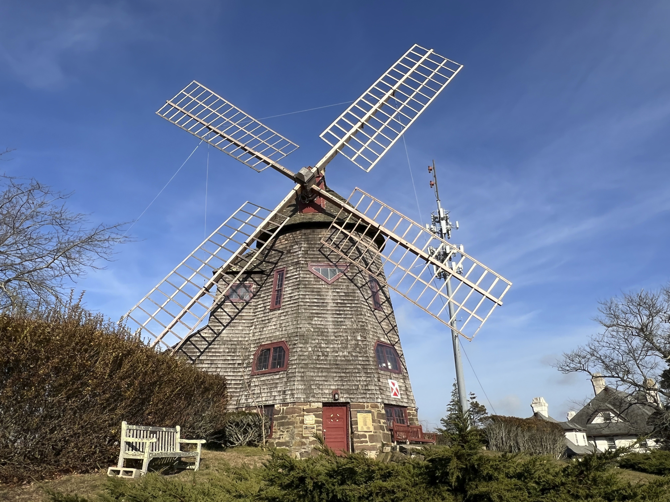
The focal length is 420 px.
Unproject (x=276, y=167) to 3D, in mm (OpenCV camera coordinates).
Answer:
(-2559, -3687, 18453)

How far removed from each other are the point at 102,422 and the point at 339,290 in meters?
9.31

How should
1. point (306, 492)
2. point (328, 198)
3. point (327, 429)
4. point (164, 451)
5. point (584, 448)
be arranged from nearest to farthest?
point (306, 492) → point (164, 451) → point (327, 429) → point (328, 198) → point (584, 448)

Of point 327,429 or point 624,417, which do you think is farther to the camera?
point 624,417

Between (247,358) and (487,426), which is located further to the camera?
(487,426)

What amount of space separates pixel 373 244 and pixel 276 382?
702cm

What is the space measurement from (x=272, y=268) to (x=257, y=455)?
7555 mm

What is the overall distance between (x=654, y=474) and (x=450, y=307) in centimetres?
809

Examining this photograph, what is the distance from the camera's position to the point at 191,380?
12.1 m

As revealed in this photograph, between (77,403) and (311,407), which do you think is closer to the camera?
(77,403)

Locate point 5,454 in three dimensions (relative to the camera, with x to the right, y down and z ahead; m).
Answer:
(-5.47, 3.38, 6.98)

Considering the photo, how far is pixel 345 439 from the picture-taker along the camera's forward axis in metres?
13.6

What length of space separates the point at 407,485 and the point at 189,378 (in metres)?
9.50

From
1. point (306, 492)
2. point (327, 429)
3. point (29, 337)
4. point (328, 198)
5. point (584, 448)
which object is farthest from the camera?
point (584, 448)

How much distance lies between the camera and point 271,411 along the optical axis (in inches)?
565

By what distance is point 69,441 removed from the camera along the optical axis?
7809mm

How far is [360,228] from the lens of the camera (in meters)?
18.0

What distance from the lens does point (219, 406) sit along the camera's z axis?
14.0 meters

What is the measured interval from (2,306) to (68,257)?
1969 millimetres

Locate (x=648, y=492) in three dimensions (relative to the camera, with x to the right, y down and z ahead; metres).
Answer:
(2.67, 2.06, 3.57)

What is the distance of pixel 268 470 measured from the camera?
171 inches

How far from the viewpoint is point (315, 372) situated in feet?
46.8

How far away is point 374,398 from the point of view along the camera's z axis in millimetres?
13992
